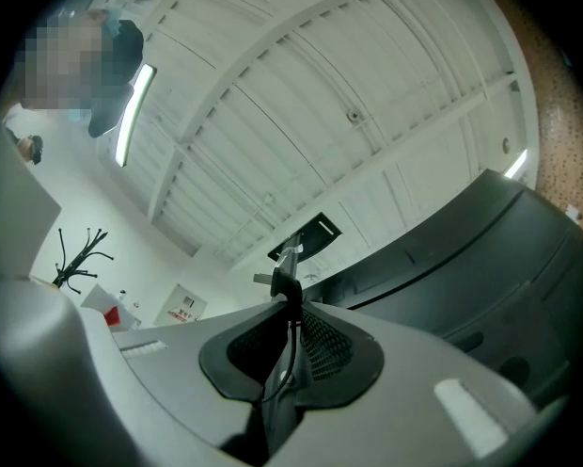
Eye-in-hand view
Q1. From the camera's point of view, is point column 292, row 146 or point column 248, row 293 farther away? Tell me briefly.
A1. The more distant is point column 248, row 293.

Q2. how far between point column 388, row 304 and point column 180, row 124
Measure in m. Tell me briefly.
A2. That's roughly 1.83 meters.

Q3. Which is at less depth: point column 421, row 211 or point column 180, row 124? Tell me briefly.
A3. Point column 180, row 124 is the nearer one.

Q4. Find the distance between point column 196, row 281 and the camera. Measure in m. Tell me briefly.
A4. Depth: 1.69 meters.

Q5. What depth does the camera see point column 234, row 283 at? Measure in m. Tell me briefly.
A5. Point column 234, row 283 sits about 2.15 meters away.

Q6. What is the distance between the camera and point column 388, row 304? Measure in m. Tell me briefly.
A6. Looks like 0.19 meters.

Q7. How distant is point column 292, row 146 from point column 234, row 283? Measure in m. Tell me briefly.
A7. About 2.11 meters, straight-line.

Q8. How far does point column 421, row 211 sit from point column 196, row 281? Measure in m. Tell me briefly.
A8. Estimated: 3.13 meters.

